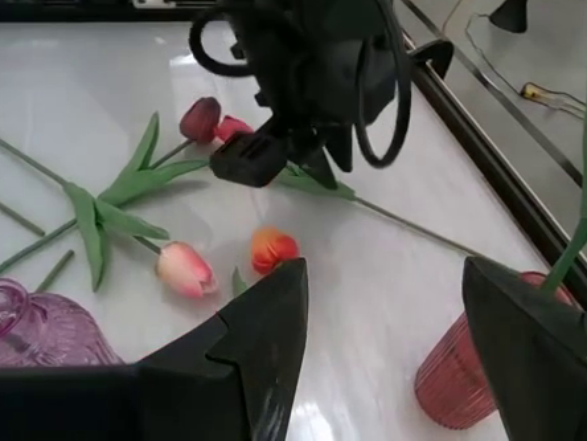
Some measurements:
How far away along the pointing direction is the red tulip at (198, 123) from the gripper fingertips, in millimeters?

The fingertips would draw even with the red tulip at (198, 123) after a forward move of 299 millimeters.

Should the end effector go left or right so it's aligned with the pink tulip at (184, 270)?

Horizontally, the pink tulip at (184, 270) is offset from the gripper to the left.

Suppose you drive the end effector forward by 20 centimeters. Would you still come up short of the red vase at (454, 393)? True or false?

false

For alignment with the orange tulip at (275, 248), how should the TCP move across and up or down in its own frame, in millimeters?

The in-plane displacement from the gripper axis to the orange tulip at (275, 248) amounts to 65 millimeters to the left and 88 millimeters down.

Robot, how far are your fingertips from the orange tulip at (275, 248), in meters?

Measured from the fingertips, the orange tulip at (275, 248) is 0.223 meters away.

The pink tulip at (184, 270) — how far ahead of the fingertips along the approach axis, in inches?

Looking down the gripper's axis, the fingertips are behind the pink tulip at (184, 270) by 6.4 inches.

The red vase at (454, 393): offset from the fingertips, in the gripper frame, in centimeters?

The fingertips will meet the red vase at (454, 393) after a gripper-frame move of 5.3 centimeters to the right, 14.0 centimeters down and 10.3 centimeters forward.

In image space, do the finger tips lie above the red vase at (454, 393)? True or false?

True.

